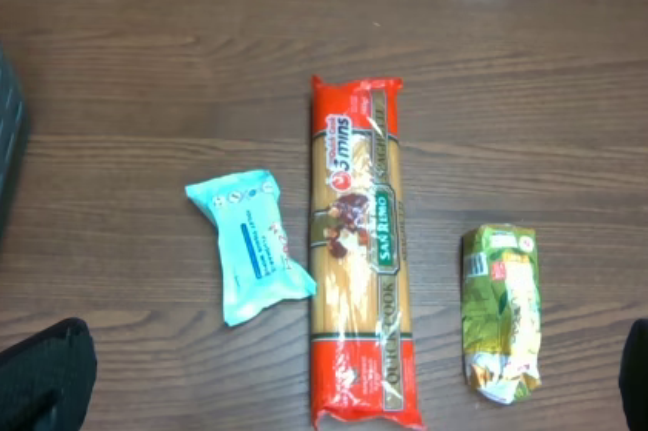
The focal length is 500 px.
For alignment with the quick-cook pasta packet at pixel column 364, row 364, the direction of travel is right.
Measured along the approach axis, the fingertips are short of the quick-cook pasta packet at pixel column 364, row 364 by 0.210 meters.
